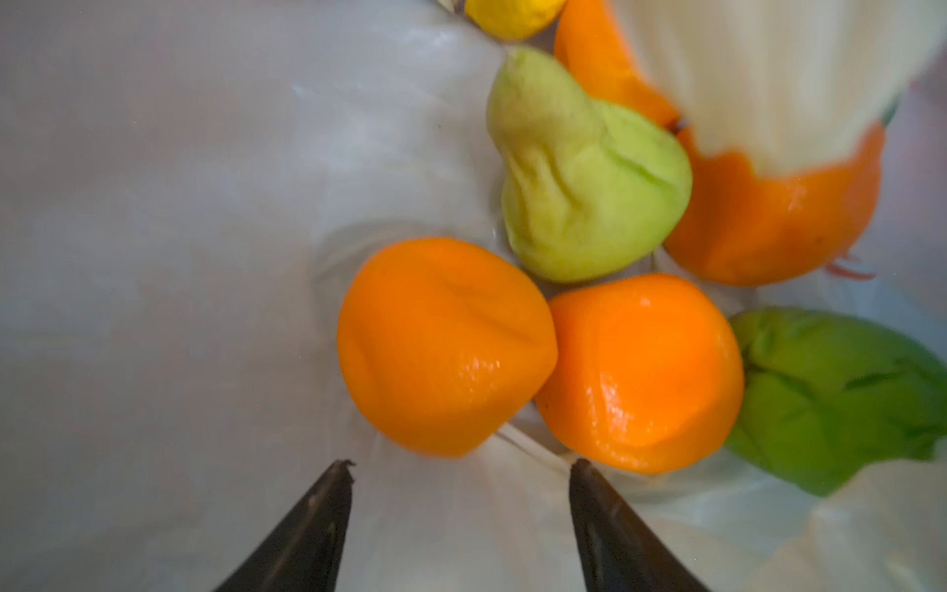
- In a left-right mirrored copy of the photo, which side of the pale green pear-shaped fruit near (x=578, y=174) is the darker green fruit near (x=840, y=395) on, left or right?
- left
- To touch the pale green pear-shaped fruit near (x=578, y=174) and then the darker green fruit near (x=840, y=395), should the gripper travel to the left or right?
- right
